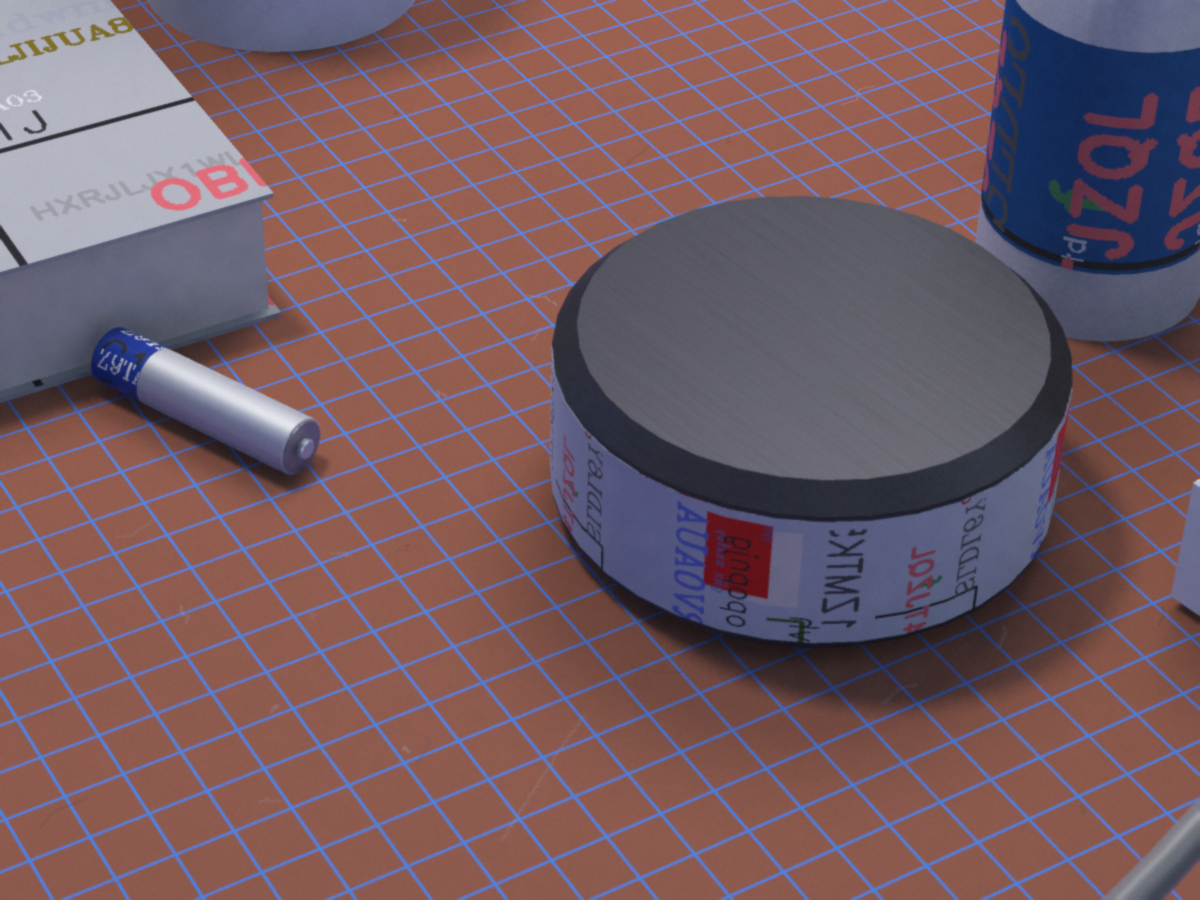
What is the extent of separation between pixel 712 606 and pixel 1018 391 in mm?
59

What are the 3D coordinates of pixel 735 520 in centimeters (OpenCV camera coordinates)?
(2.1, 1.1, 43.5)

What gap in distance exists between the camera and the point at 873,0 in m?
0.613

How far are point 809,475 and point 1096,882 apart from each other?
7.4 cm

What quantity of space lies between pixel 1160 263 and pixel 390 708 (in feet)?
0.549

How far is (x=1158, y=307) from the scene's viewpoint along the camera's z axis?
1.698ft

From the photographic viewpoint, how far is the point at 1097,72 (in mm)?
485

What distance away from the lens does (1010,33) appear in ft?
1.634

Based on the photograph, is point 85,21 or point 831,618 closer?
point 831,618

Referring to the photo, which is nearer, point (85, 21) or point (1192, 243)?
point (1192, 243)

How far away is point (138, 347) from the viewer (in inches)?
19.48

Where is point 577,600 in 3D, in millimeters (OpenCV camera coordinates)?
(-4, 24, 462)

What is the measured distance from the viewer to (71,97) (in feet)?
1.726

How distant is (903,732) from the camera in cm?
44.0

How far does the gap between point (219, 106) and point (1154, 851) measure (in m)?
0.391

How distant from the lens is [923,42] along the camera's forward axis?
1.969 ft

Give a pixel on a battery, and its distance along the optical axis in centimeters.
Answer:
(206, 400), 48.6 centimeters

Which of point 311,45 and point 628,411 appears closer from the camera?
point 628,411
